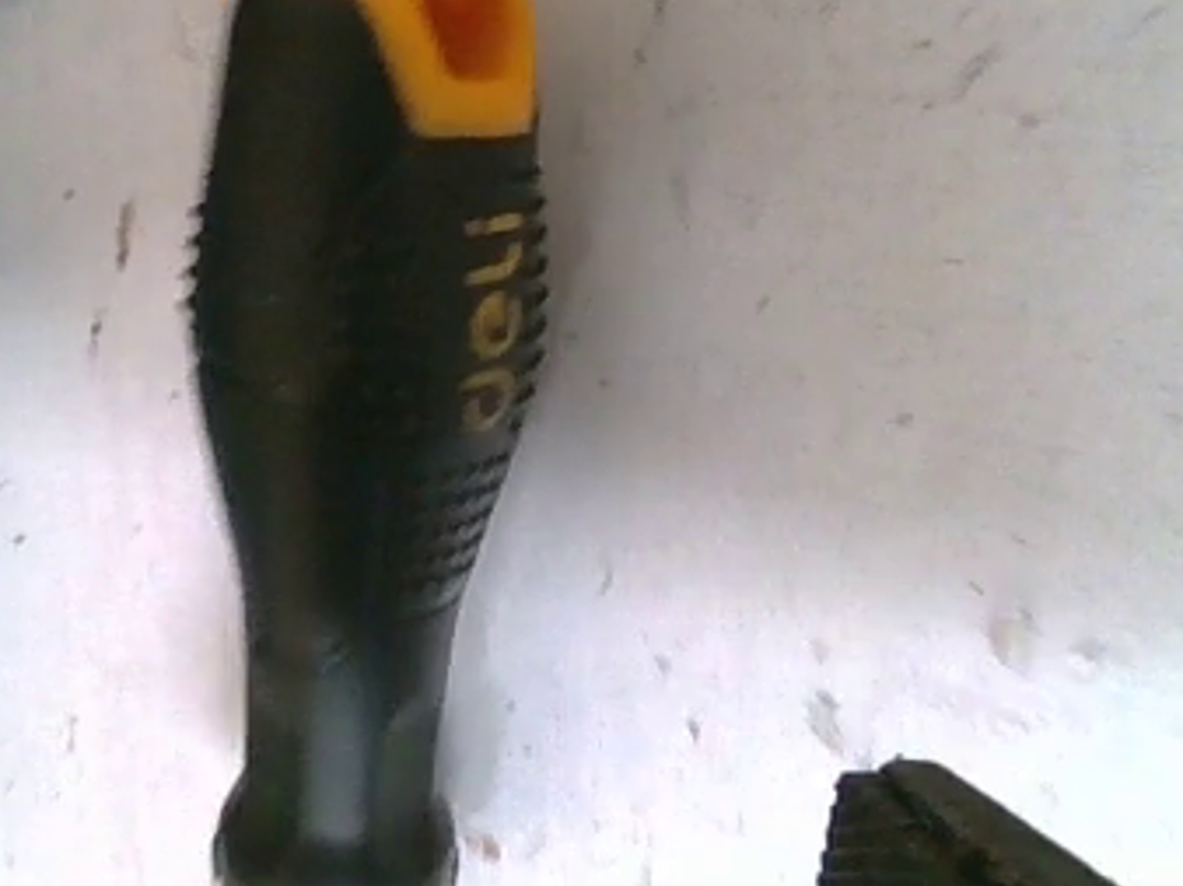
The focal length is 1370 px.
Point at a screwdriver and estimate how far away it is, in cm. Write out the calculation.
Position in the image: (372, 236)
Endpoints: (197, 343), (540, 343)
Size in pixels = 540 - 197 = 343 px
Physical size ≈ 2.8 cm
Depth = focal length · physical size / size in pixels = 1370 · 2.8 / 343 = 11.2 cm
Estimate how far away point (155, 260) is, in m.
0.145
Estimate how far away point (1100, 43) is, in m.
0.111
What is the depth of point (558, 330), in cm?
13.1
